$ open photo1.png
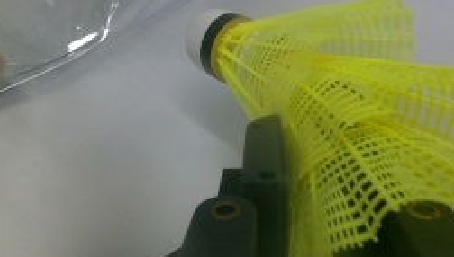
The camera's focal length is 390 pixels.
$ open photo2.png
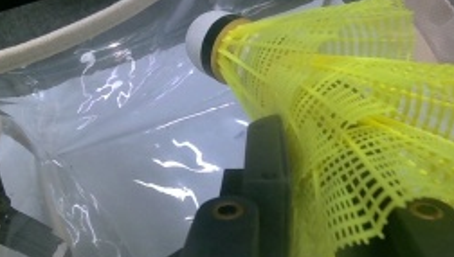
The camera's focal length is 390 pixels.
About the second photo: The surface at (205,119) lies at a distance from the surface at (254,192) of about 28.7 cm.
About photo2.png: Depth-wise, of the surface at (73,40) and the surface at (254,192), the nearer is the surface at (254,192).
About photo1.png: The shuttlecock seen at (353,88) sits 10.5 cm from the camera.
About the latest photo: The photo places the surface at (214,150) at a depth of 34.3 cm.
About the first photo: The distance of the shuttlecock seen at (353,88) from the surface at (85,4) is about 18.7 cm.
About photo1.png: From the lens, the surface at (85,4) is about 23.7 cm away.
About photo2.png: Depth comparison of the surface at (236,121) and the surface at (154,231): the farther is the surface at (236,121).
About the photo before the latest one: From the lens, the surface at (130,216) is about 15.5 cm away.
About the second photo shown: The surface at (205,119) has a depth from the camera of 36.0 cm.
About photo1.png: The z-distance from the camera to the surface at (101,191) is 16.3 cm.
